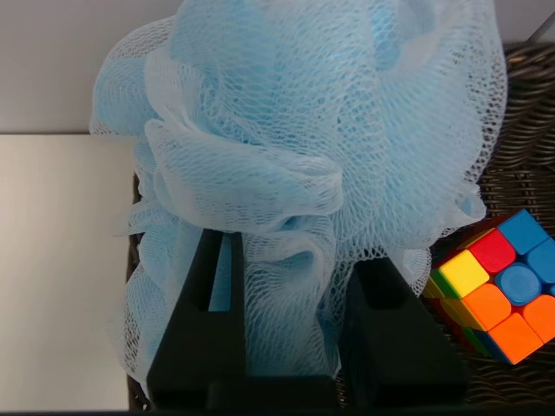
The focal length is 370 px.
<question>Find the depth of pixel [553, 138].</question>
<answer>241 mm.</answer>
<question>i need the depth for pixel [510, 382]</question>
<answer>226 mm.</answer>
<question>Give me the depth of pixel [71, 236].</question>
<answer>284 mm.</answer>
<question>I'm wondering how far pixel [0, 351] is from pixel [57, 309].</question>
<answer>53 mm.</answer>
